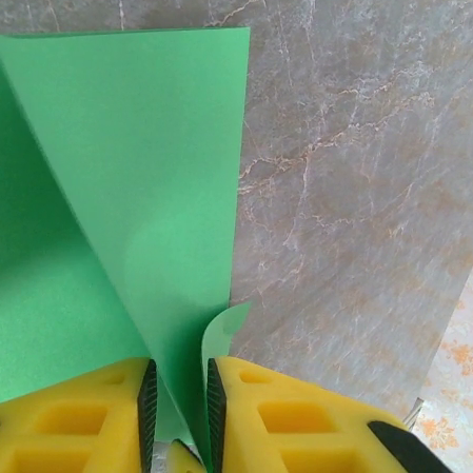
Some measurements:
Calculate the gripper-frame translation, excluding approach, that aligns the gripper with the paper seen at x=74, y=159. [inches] left 1.0 in / up 1.7 in
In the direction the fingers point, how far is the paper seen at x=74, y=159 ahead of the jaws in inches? 1.0 in
